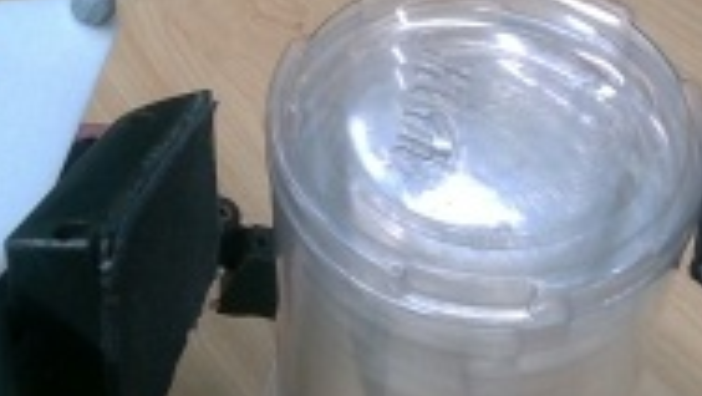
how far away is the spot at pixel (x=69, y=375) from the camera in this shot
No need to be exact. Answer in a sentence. The z-distance from the camera to the spot at pixel (x=69, y=375) is 7 cm.
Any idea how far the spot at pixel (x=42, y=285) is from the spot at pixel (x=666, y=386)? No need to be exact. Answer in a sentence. distance from the spot at pixel (x=42, y=285) to the spot at pixel (x=666, y=386) is roughly 24 cm
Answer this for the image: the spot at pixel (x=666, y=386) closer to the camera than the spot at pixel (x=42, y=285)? No.
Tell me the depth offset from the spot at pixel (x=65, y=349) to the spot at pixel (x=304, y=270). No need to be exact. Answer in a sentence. The spot at pixel (x=304, y=270) is farther from the camera than the spot at pixel (x=65, y=349) by 2 cm.
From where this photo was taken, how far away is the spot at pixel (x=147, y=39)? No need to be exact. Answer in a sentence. The depth of the spot at pixel (x=147, y=39) is 37 cm.
